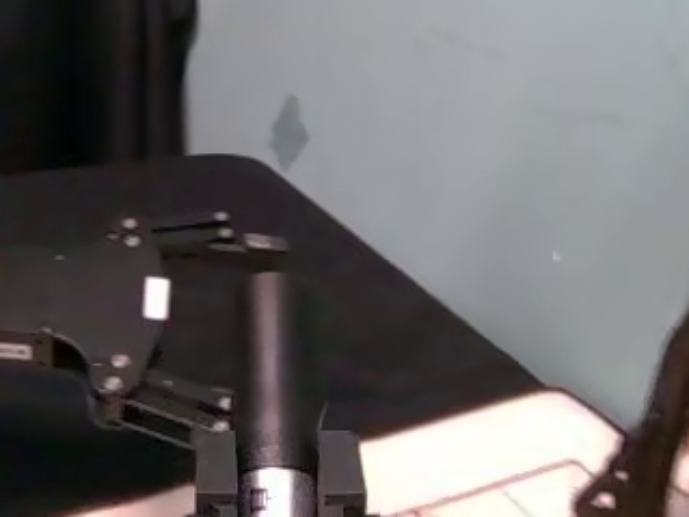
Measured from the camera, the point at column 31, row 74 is 89.4 centimeters away.
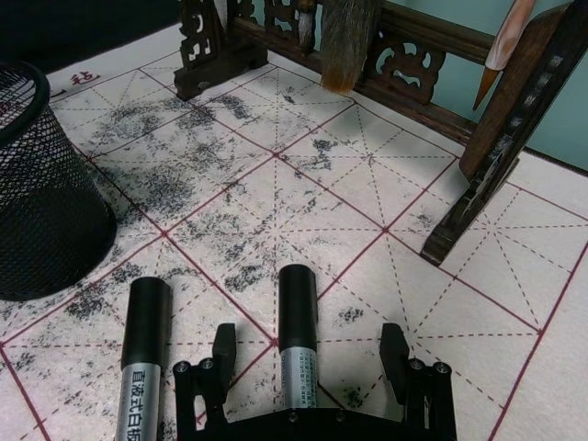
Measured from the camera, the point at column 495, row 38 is 16.2 centimeters away.
